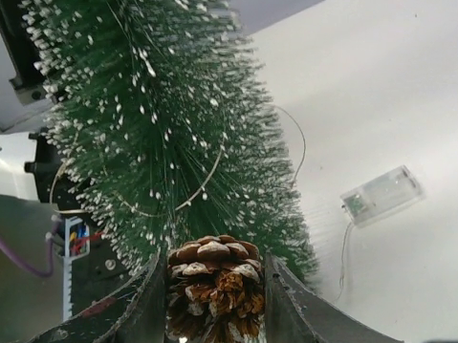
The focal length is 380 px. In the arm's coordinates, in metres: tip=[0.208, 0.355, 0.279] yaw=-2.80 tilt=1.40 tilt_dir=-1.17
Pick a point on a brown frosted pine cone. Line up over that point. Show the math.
Brown frosted pine cone: at (215, 295)
Spot straight below the gripper: (218, 264)
Error right in the image ≈ 0.005 m
Error up in the image ≈ -0.018 m
Image right, in the arm's axes = (cos(yaw), sin(yaw)) = (cos(-2.80), sin(-2.80)) = (-0.942, -0.335)
Image up, in the arm's axes = (-sin(yaw), cos(yaw)) = (0.335, -0.942)
Move = error right × image right + error up × image up = 0.005 × (-0.942, -0.335) + (-0.018) × (0.335, -0.942) = (-0.011, 0.015) m
Target = tip + move = (0.208, 0.355) + (-0.011, 0.015) = (0.197, 0.370) m
Distance to move = √((-0.011)² + 0.015²) = 0.019 m
Lined up to begin with (within 0.02 m)? 0.019 < 0.02, so yes
